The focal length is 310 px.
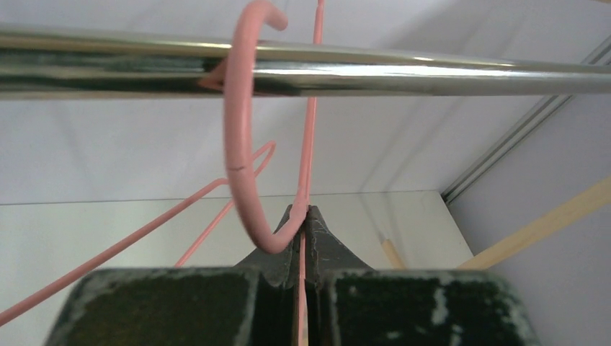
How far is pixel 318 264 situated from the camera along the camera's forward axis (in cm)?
7.9

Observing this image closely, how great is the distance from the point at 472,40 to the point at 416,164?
0.316 meters

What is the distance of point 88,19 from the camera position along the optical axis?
1.116ft

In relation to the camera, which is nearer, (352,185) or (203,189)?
(203,189)

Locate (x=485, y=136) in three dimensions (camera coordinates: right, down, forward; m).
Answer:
(0.409, -0.086, 0.706)

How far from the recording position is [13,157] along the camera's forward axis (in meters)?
0.456

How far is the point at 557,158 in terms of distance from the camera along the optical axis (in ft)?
2.093

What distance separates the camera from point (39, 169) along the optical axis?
0.486 m

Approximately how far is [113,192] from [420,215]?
695mm

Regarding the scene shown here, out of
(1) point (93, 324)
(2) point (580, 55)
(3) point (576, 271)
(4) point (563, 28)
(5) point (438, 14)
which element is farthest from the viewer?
(3) point (576, 271)

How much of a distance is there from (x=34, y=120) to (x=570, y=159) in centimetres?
92.2

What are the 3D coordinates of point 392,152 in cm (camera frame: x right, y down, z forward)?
(18.6, -4.7, 67.4)

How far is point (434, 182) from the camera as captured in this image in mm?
838

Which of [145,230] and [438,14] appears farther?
[145,230]

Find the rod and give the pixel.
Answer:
[432,72]

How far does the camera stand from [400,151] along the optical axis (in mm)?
675

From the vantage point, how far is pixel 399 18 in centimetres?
42.8

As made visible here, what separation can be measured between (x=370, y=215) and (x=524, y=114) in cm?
40.2
